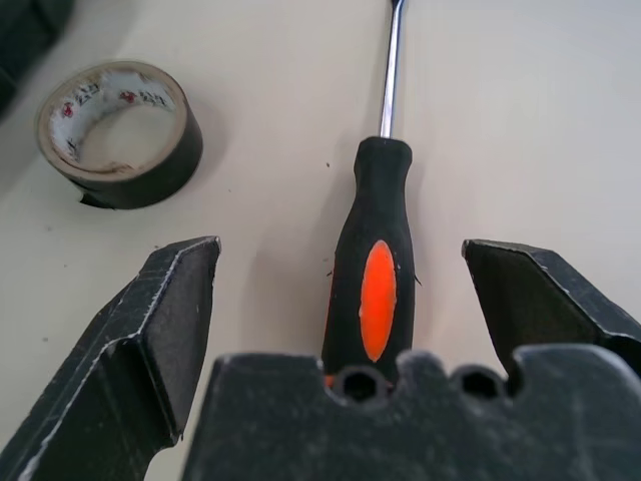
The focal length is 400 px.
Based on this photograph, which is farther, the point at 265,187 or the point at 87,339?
the point at 265,187

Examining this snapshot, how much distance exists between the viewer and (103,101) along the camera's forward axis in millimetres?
145

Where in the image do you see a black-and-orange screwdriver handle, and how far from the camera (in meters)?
[377, 270], 0.109 meters

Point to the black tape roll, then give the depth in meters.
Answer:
(116,120), 0.148 meters

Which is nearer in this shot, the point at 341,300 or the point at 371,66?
the point at 341,300

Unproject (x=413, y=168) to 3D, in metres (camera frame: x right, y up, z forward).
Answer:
(0.036, 0.026, 0.147)

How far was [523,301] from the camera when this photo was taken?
7.7 cm

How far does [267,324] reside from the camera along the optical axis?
0.405 ft

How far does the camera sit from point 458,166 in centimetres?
14.8

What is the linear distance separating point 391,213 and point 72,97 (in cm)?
11.7

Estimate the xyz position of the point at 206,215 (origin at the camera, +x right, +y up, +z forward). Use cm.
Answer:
(-3.8, 0.8, 13.8)

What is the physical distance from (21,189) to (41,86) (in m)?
0.048

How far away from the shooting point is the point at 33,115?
6.06 inches

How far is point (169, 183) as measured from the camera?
0.447ft

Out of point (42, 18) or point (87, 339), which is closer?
point (87, 339)

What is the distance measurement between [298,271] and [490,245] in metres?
0.060

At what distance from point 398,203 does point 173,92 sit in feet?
0.292

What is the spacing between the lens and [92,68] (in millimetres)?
139

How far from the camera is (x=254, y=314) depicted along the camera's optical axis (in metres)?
0.125
